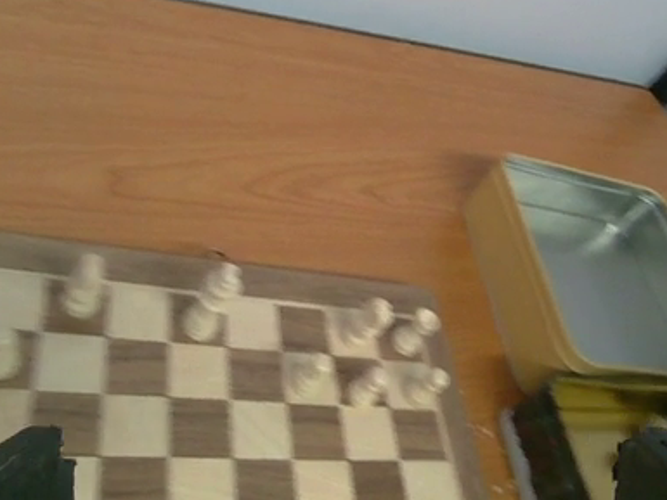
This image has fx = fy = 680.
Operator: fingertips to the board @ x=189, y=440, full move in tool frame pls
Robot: Left by 2.8 inches, down by 6.1 inches and forward by 6.9 inches.
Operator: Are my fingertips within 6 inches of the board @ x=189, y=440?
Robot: No.
